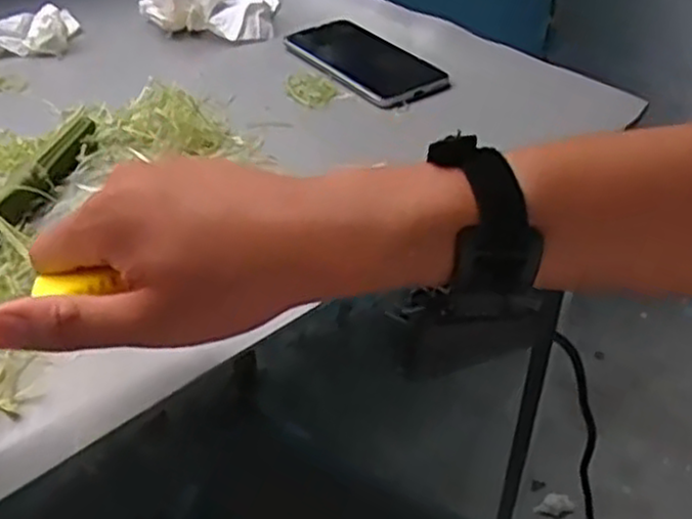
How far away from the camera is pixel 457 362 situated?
0.345 metres

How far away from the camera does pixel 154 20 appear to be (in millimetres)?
739

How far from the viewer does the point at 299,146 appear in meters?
0.569

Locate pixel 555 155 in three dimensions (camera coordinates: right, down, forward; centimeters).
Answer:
(8.7, -4.4, 32.2)

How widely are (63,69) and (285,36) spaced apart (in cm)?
20.4

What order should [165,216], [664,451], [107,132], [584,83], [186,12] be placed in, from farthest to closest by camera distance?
[664,451]
[186,12]
[584,83]
[107,132]
[165,216]

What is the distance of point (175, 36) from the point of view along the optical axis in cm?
74.3

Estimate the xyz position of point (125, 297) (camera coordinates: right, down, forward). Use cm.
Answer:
(-8.7, 1.5, 30.0)

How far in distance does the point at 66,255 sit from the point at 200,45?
0.451 metres

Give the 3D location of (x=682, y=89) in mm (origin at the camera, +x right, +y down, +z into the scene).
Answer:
(685, -346, 1573)

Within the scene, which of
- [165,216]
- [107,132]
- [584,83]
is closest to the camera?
[165,216]

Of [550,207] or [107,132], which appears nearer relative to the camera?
[550,207]

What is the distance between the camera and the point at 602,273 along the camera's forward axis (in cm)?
33.0

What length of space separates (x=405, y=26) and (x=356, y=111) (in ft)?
0.535

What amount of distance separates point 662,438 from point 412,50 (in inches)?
36.46

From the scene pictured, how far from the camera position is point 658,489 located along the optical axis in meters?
1.246

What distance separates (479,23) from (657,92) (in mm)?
455

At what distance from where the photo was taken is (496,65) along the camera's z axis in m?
0.654

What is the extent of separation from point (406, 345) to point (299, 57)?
0.411 m

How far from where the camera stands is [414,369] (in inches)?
13.52

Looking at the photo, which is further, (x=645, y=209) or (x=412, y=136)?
(x=412, y=136)

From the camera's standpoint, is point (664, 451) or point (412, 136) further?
point (664, 451)

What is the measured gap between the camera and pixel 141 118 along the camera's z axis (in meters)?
0.581
